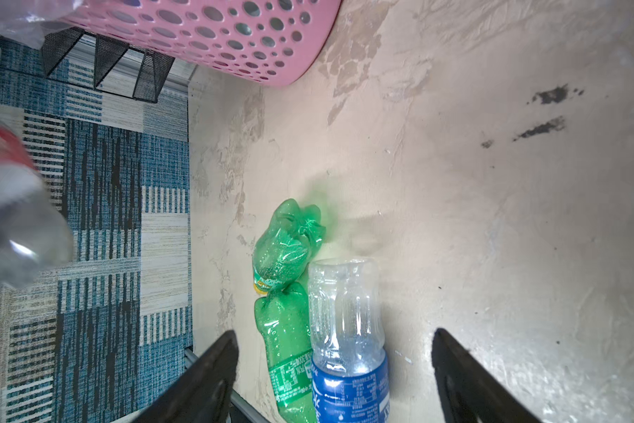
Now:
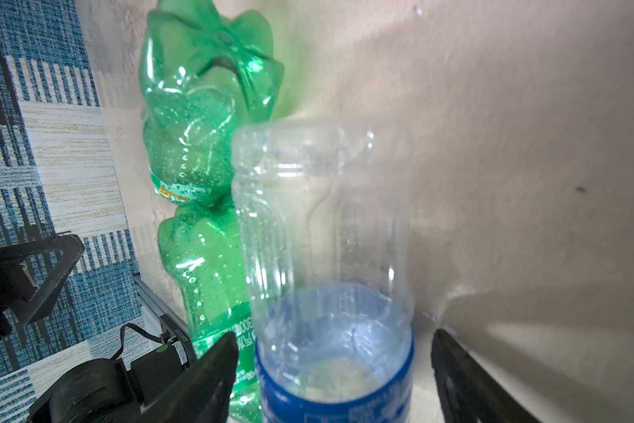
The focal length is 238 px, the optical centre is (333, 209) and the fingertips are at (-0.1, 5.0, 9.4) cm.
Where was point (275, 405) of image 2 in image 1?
[321, 383]
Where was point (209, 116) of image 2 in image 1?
[295, 252]
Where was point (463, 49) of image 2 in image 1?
[396, 230]
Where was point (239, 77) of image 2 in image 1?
[308, 236]
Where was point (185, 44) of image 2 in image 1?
[290, 227]
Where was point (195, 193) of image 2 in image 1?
[276, 284]
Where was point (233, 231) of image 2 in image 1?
[294, 305]
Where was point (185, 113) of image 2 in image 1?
[285, 251]
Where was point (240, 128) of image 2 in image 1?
[308, 258]
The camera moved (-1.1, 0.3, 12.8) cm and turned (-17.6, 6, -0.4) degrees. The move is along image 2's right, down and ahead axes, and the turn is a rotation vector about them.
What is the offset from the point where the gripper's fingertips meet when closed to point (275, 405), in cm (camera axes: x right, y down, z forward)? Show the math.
Same point in image 1: (321, 383)
Lens distortion: small, but non-square pixels can throw off triangulation
Estimated depth ≈ 7.7 cm
Right of the camera ≈ -1.9 cm
Down from the camera ≈ 6.0 cm
Offset = (right, down, depth) - fingertips = (-1.9, 6.0, 7.7) - (-0.1, 5.0, 9.4) = (-1.8, 1.0, -1.7) cm
Between the fingers? yes
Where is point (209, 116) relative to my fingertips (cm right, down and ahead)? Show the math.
Same point in image 1: (295, 252)
Lens distortion: small, but non-square pixels can throw off triangulation
Estimated depth ≈ 9.3 cm
Right of the camera ≈ -4.9 cm
Down from the camera ≈ -3.4 cm
Offset = (right, down, depth) - fingertips = (-4.9, -3.4, 9.3) - (-0.1, 5.0, 9.4) = (-4.8, -8.4, -0.1) cm
Between the fingers? no
